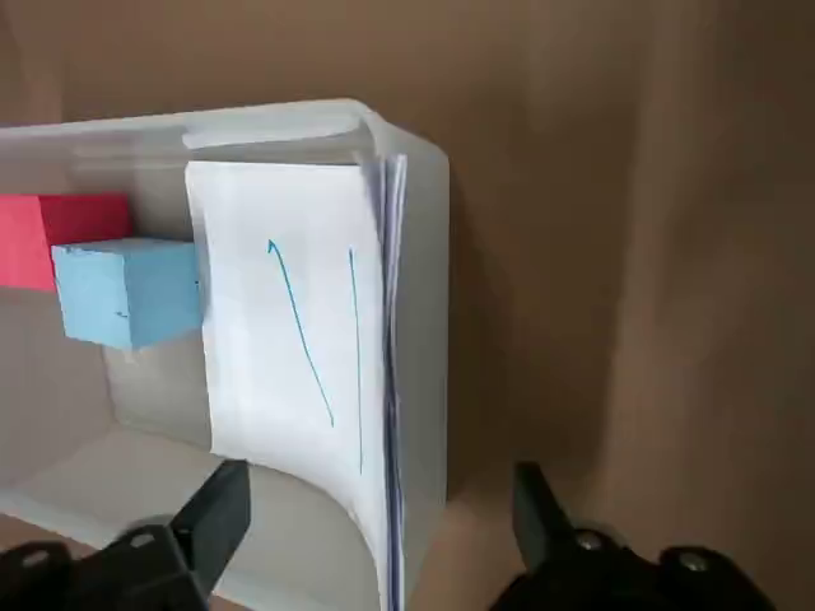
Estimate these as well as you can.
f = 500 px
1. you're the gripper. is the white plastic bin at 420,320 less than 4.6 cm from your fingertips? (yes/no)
No
